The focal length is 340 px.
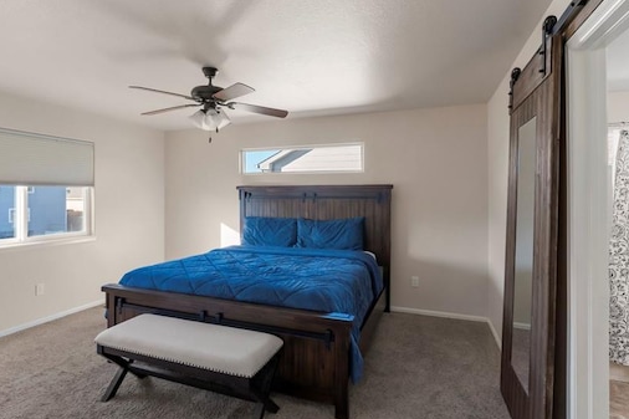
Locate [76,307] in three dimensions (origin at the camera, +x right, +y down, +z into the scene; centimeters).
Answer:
(-280, 115, 383)

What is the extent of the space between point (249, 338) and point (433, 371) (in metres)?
1.52

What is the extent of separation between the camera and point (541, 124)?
5.54 feet

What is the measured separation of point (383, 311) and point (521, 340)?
6.86 feet

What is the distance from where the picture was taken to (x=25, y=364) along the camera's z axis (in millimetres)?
2581

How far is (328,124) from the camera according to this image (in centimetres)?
436

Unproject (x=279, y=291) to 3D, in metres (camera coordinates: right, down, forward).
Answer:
(-0.25, 0.56, 2.33)

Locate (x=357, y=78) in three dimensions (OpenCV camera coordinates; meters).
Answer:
(0.36, -1.14, 2.95)

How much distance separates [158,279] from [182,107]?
137 centimetres

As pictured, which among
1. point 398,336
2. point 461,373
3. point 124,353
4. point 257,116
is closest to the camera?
point 124,353

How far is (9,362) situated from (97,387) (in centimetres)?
99

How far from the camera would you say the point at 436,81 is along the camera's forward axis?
3046 millimetres

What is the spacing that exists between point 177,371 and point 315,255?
1.89 m

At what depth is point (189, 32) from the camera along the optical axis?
204 cm

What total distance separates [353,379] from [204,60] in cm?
243

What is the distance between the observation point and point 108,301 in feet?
8.91

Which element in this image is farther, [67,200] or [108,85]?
[67,200]

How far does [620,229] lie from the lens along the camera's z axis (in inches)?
107

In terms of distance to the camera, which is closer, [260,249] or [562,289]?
[562,289]

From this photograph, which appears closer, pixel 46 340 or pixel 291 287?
pixel 291 287

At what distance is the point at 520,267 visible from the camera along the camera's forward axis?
208cm

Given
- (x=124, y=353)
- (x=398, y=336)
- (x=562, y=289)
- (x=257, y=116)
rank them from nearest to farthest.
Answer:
(x=562, y=289) < (x=124, y=353) < (x=398, y=336) < (x=257, y=116)

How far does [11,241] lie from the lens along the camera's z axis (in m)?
3.29
